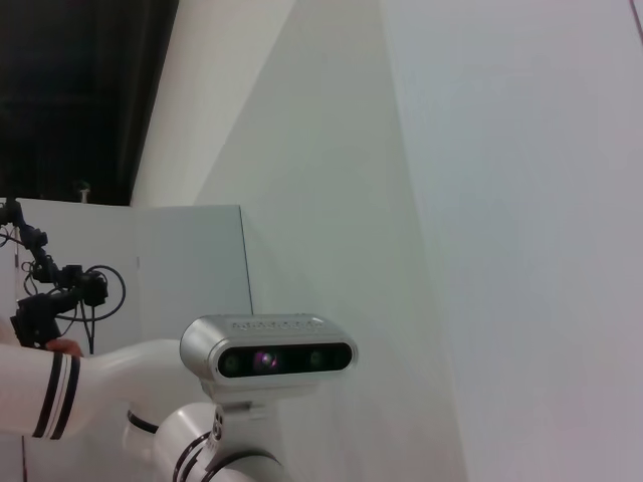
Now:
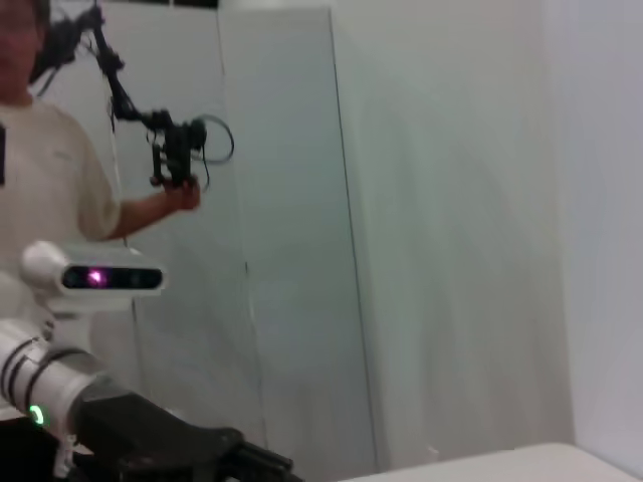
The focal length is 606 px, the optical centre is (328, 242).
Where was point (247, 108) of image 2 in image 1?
[158, 294]
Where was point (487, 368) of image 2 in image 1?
out of view
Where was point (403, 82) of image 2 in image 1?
[307, 269]
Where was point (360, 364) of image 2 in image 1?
out of view
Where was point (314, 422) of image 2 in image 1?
out of view
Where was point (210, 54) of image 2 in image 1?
[124, 244]
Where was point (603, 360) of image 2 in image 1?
out of view
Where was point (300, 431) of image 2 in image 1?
out of view
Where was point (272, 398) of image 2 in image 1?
out of view
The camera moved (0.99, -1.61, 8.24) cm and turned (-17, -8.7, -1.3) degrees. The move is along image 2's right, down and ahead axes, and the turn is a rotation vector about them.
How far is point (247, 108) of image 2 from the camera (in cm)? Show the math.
Same point in image 1: (158, 294)
Lens distortion: small
Without the rotation = (158, 294) rotated by (17, 8.7, 1.3) degrees = (253, 110)
Shift in x = 253 - 247 = 6 px, too small to triangulate
Estimated depth ≈ 167.7 cm
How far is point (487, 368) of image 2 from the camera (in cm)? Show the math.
Same point in image 1: out of view, so can't triangulate
Estimated depth ≈ 116.4 cm
